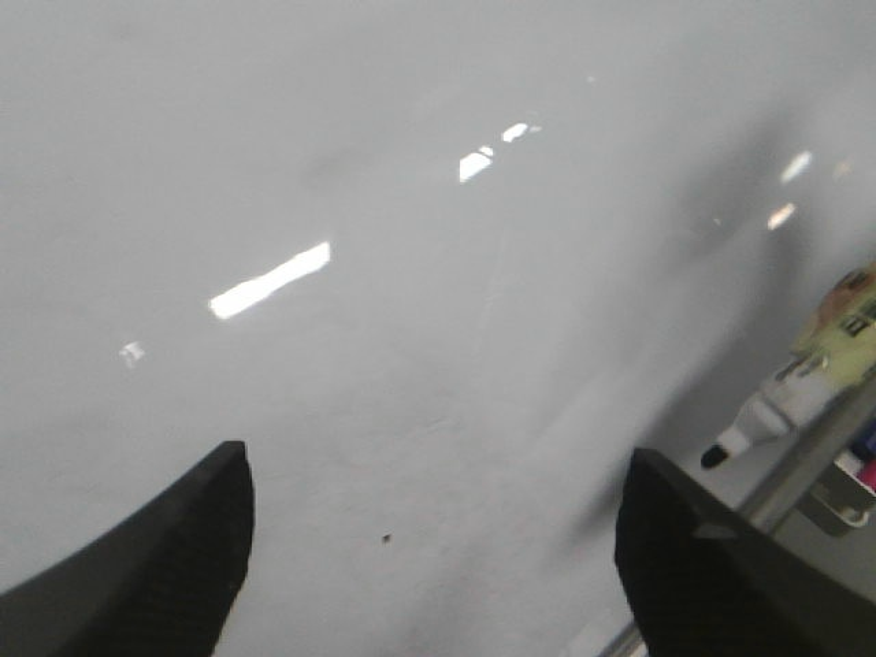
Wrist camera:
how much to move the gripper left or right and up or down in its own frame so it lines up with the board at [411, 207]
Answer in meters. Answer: left: 0.007, then up: 0.024
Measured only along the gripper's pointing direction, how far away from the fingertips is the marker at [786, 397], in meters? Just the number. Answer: 0.077
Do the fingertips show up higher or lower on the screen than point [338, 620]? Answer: higher
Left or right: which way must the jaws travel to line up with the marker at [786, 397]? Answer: right
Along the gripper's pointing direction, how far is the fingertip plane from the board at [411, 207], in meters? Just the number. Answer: 0.119
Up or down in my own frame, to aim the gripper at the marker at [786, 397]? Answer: down
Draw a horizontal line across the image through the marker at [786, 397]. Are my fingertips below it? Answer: yes
